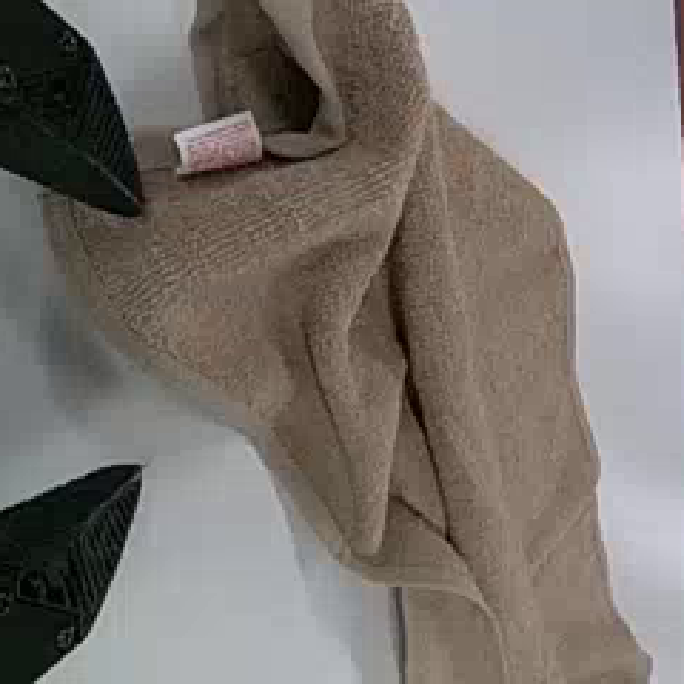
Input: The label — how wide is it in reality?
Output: Looks like 15 millimeters.
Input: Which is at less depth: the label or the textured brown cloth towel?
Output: I'd say the label.
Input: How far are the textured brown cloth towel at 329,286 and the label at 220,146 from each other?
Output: Approximately 62 millimeters.
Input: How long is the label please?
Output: It comes to about 27 millimeters.
